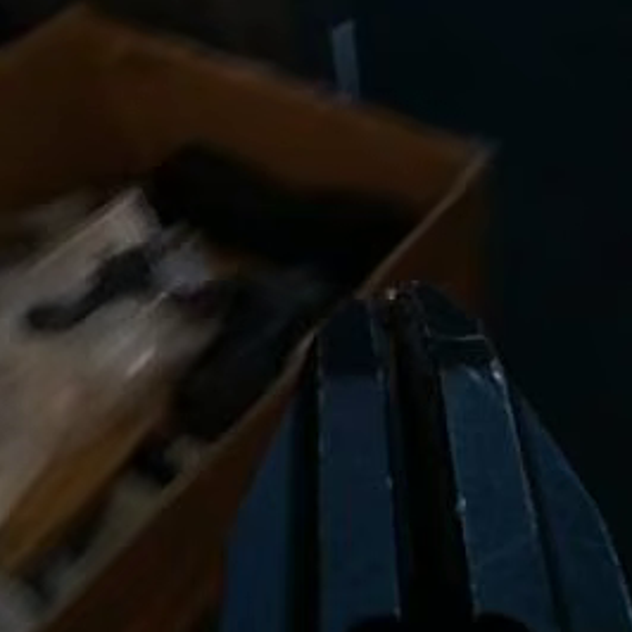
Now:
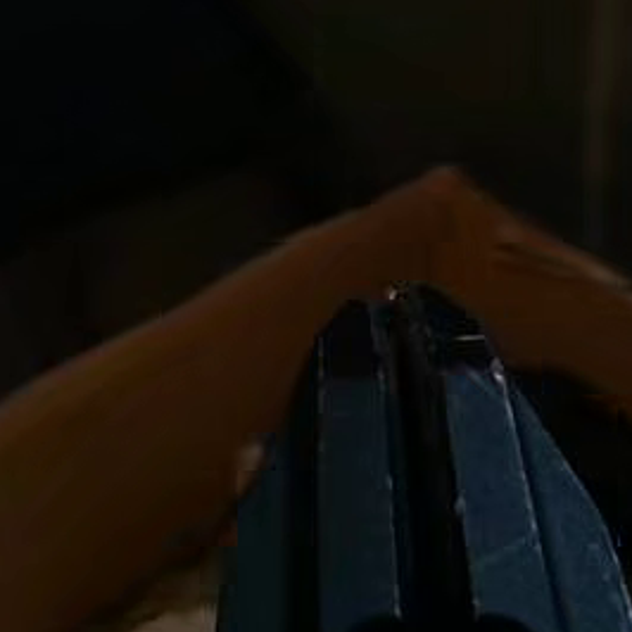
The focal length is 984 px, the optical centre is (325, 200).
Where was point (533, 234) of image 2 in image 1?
[138, 38]
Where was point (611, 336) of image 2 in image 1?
[203, 99]
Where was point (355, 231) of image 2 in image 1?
[4, 62]
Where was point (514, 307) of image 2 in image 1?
[144, 105]
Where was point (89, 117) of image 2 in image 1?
out of view
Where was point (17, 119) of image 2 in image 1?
out of view
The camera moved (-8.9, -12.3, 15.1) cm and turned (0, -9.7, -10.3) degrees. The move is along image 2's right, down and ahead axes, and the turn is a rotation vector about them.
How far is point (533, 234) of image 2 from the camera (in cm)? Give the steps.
Same point in image 1: (138, 38)
Lens distortion: small
Without the rotation = (138, 38) rotated by (0, 9.7, 10.3) degrees = (337, 25)
Parallax in y = 25 - 234 = -209 px
Pixels from centre = 25 - 200 = -175 px
Depth = (focal length · move down - pixels from centre · move ahead) / parallax = (984 · (-12.3) - (-175) · 15.1) / (-209) = (-12103.2 - (-2642.5)) / (-209) = -9460.7 / (-209) = 45.3 cm
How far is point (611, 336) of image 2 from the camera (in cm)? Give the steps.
Same point in image 1: (203, 99)
Lens distortion: small
Without the rotation = (203, 99) rotated by (0, 9.7, 10.3) degrees = (389, 94)
Parallax in y = 94 - 336 = -242 px
Pixels from centre = 94 - 200 = -106 px
Depth = (focal length · move down - pixels from centre · move ahead) / parallax = (984 · (-12.3) - (-106) · 15.1) / (-242) = (-12103.2 - (-1600.6)) / (-242) = -10502.6 / (-242) = 43.4 cm
